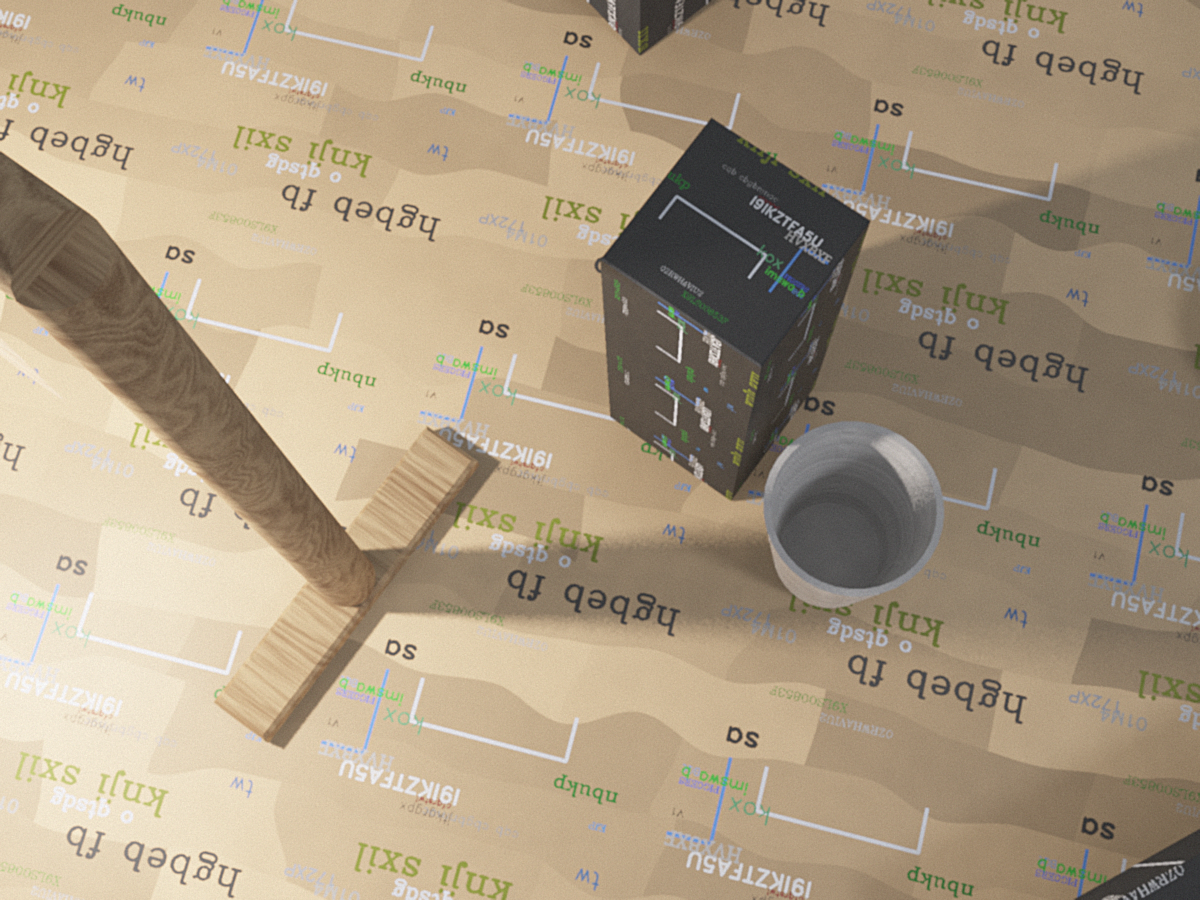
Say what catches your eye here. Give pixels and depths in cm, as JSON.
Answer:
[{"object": "cup", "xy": [851, 513], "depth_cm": 75.6}]

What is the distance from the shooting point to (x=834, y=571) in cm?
74.9

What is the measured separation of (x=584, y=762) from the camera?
28.85 inches

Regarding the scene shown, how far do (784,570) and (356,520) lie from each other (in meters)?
0.20

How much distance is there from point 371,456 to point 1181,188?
41.8 centimetres

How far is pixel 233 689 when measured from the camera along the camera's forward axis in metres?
0.73

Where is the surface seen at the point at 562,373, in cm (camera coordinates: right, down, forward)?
(-1.8, -3.7, 78.2)

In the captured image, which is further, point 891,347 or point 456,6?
point 456,6

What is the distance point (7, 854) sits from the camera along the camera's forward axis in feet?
2.39

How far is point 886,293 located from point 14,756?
463mm

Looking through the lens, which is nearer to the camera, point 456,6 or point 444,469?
point 444,469

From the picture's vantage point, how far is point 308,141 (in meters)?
0.82

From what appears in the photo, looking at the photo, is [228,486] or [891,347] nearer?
[228,486]

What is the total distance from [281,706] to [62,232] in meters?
0.40

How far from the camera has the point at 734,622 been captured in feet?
2.45

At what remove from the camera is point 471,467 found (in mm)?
760

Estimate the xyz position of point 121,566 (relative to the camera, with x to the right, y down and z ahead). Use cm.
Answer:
(-22.5, 5.5, 76.2)

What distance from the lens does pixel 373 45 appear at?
32.77 inches
